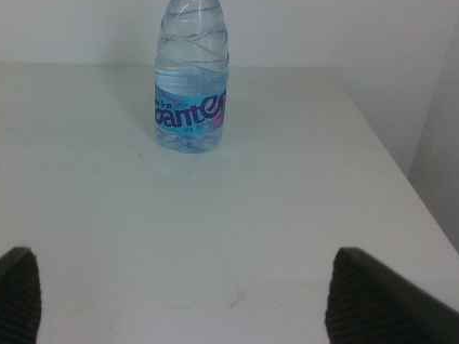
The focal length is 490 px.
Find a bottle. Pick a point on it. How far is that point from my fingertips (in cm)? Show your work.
Where the fingertips would meet: at (188, 279), depth ≈ 11.9 cm
Bottle: at (191, 64), depth ≈ 41.2 cm
Ahead = object depth − fingertip depth = 41.2 − 11.9 = 29.3 cm
Right of the fingertips ≈ 1.8 cm
Down from the fingertips ≈ -10.3 cm
Total distance = √(ahead² + right² + down²) = √(29.3² + 1.8² + (-10.3)²) = 31.1 cm
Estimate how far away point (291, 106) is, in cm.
55.1
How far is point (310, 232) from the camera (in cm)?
36.5
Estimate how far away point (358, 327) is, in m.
0.10
